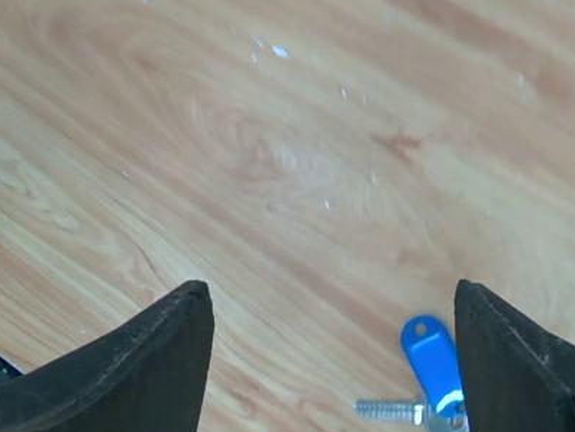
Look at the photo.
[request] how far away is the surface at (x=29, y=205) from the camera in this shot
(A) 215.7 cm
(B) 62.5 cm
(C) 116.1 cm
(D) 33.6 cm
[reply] D
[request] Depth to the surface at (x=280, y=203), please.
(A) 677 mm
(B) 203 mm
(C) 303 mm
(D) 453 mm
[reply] C
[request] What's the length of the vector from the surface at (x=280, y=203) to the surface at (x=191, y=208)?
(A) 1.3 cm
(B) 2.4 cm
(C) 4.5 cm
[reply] C
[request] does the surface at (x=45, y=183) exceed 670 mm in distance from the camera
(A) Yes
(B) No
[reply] B
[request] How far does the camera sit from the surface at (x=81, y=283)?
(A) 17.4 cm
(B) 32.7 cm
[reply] B
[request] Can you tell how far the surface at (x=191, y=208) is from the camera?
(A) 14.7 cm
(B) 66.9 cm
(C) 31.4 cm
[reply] C
